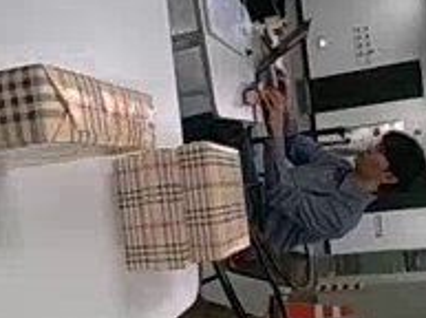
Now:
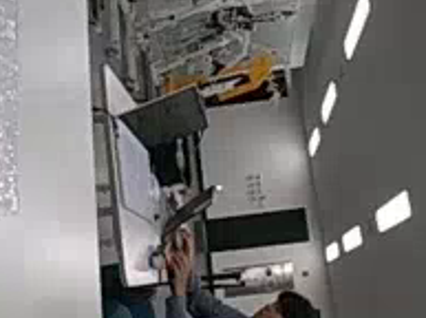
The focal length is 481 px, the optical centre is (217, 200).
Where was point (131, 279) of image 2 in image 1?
[222, 112]
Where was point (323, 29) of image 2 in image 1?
out of view
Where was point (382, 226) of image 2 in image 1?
out of view
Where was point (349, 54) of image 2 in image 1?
out of view
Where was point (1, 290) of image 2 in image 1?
[53, 48]
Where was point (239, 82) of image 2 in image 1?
out of view
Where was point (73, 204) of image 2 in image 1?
out of view
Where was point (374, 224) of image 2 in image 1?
out of view
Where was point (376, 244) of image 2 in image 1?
out of view
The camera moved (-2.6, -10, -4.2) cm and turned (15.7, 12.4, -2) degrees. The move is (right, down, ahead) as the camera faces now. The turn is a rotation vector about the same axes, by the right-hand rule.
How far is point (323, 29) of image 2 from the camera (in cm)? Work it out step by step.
Match in image 1: out of view, so can't triangulate
Depth ≈ 773.5 cm
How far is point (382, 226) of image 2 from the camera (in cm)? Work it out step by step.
Match in image 1: out of view, so can't triangulate
Depth ≈ 594.8 cm
